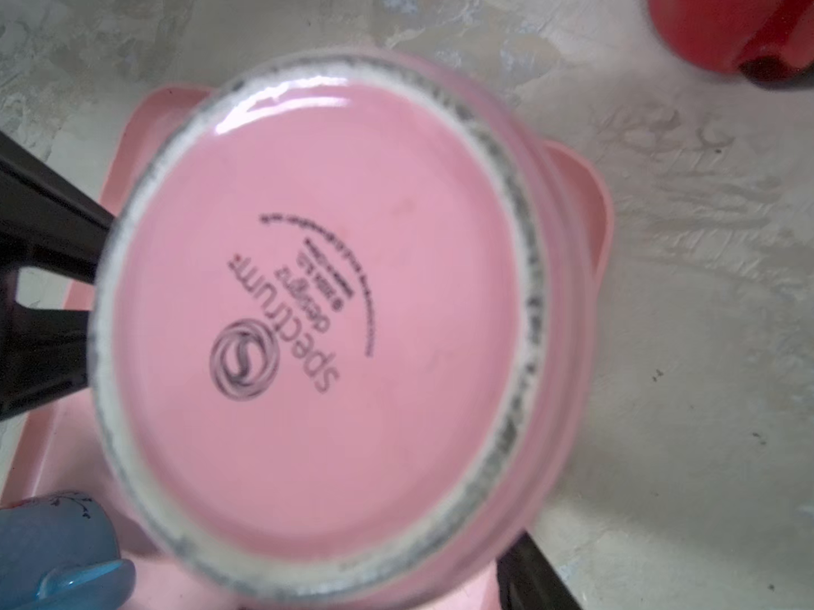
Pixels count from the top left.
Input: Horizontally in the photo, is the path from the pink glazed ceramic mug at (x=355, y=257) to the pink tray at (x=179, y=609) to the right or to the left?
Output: Left
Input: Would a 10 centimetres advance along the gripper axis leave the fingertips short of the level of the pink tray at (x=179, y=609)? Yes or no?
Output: No
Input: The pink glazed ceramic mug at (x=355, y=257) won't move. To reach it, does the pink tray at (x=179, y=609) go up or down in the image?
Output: Up
